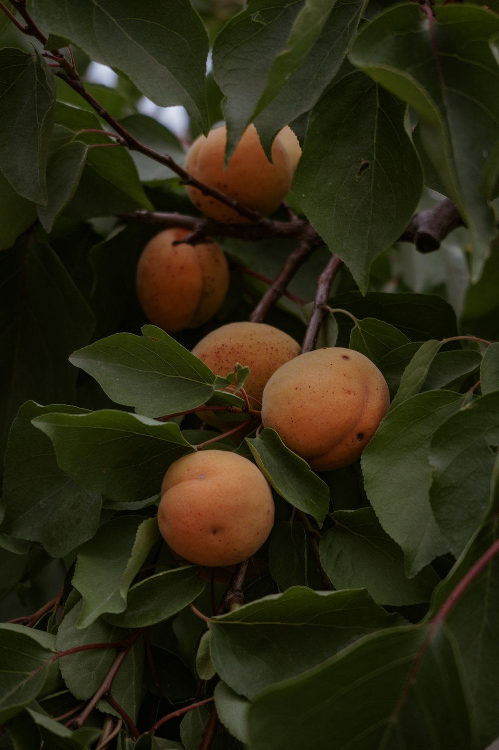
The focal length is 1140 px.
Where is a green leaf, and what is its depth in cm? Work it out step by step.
Pixel: (357, 173)
Edge pixels: (356, 72), (362, 291)
Size in the image = sqrt((362 - 356)**2 + (291 - 72)**2) = 219 px
Actual size ~ 8.0 cm
Distance from the camera = focal length * actual size / size in the image = 1140 * 8.0 / 219 = 41.6 cm
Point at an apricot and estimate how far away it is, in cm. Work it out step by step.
Pixel: (326, 405)
Edge pixels: (264, 426), (384, 379)
Size in the image = sqrt((384 - 264)**2 + (426 - 379)**2) = 129 px
Actual size ~ 4.6 cm
Distance from the camera = focal length * actual size / size in the image = 1140 * 4.6 / 129 = 40.7 cm
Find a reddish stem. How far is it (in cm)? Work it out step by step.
Pixel: (179, 713)
Edge pixels: (149, 730), (212, 697)
Size in the image = sqrt((212 - 149)**2 + (730 - 697)**2) = 71 px
Actual size ~ 2.4 cm
Distance from the camera = focal length * actual size / size in the image = 1140 * 2.4 / 71 = 38.5 cm
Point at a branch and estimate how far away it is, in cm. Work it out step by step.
Pixel: (321, 303)
Edge pixels: (303, 353), (335, 255)
Size in the image = sqrt((335 - 303)**2 + (353 - 255)**2) = 103 px
Actual size ~ 4.3 cm
Distance from the camera = focal length * actual size / size in the image = 1140 * 4.3 / 103 = 47.6 cm
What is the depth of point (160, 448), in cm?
39.5
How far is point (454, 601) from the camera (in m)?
0.345
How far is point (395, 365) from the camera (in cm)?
43.8
